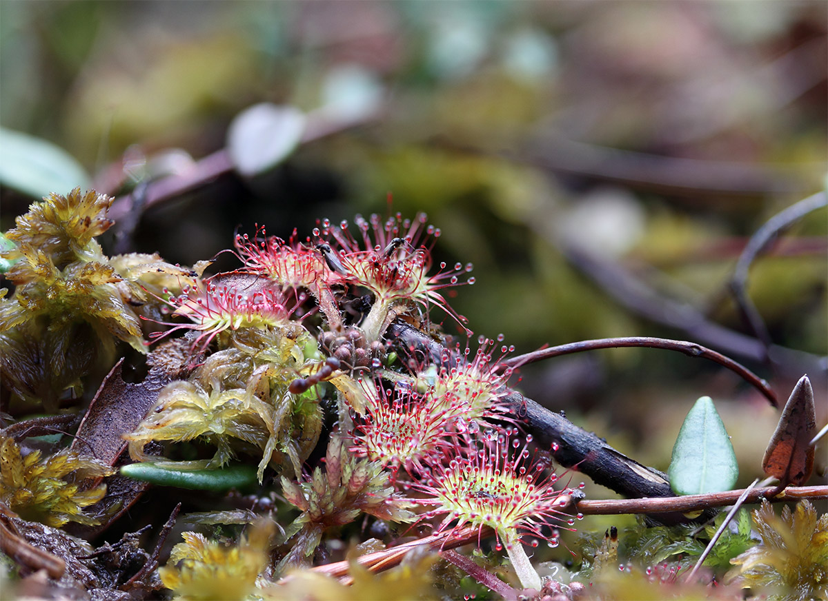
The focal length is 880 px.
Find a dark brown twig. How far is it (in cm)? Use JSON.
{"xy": [555, 431], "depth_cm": 8.0}
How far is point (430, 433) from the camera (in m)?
0.076
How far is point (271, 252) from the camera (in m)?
0.082
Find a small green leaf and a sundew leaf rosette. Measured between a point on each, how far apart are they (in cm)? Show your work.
Small green leaf: pixel (192, 476), depth ≈ 7.4 cm
Sundew leaf rosette: pixel (497, 496), depth ≈ 7.4 cm
Gap in the image plane ≈ 2.6 cm
Depth gap = 7.4 − 7.4 = 0.0 cm
Distance = √(gap in the image plane² + depth gap²) = √(2.6² + 0.0²) = 2.6 cm
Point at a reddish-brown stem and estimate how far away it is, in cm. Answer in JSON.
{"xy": [647, 343], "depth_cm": 8.3}
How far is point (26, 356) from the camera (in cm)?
8.0
